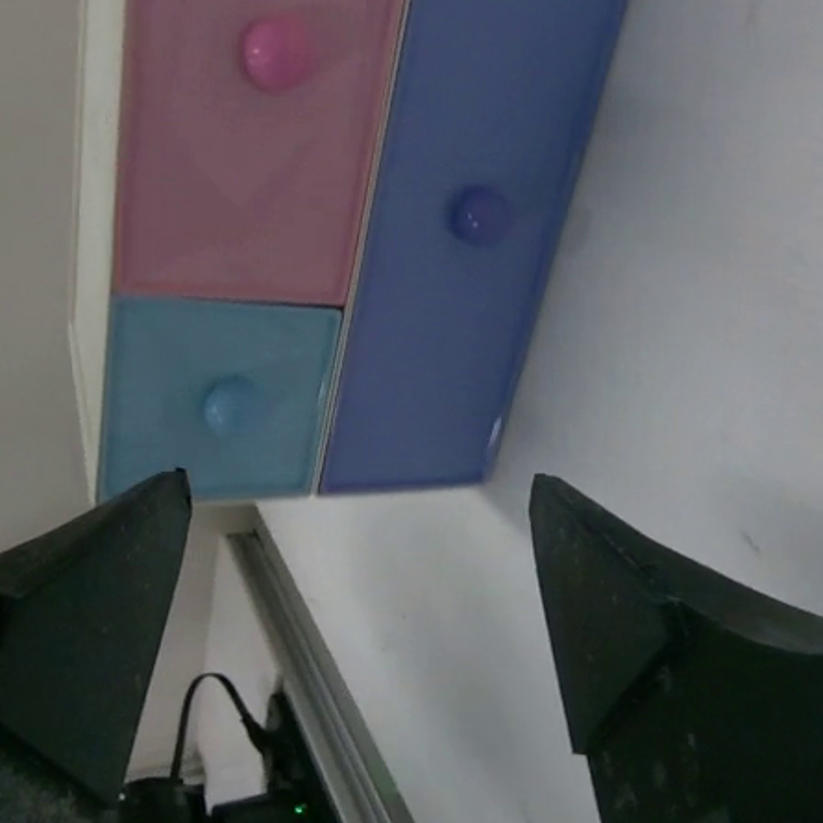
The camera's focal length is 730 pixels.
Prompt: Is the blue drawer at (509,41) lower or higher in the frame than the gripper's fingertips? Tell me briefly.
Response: In the frame, the blue drawer at (509,41) appears higher than the gripper's fingertips.

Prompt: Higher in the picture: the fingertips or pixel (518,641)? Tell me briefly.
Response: The fingertips are higher in the picture.

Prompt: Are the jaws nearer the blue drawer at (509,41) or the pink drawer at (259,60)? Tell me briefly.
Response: Closest is the pink drawer.

